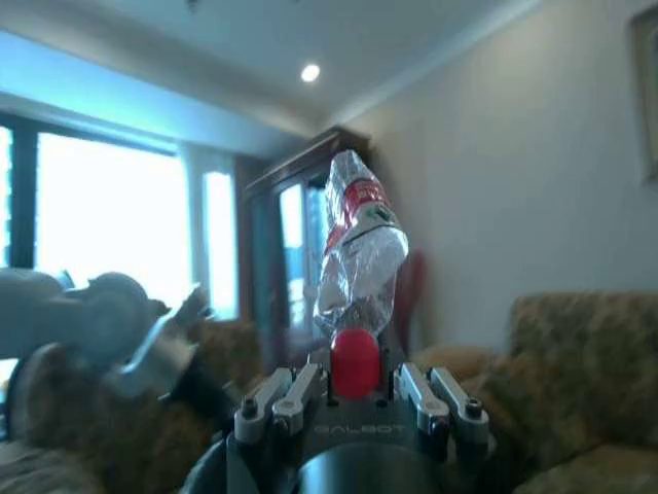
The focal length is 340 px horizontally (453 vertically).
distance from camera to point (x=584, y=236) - 5.5 feet
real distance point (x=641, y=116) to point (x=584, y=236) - 1.5 feet
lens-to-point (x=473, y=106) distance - 6.9 feet
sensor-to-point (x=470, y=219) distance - 6.9 feet
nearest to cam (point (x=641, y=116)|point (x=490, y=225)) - point (x=641, y=116)
